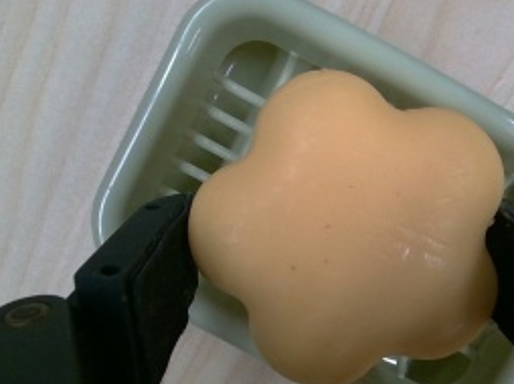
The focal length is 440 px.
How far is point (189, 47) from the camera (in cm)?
11.0
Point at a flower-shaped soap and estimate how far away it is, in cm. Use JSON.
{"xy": [338, 223], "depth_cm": 7.4}
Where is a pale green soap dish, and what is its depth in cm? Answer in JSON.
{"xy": [255, 37], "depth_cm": 11.8}
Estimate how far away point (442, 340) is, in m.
0.08
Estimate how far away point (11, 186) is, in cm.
14.3
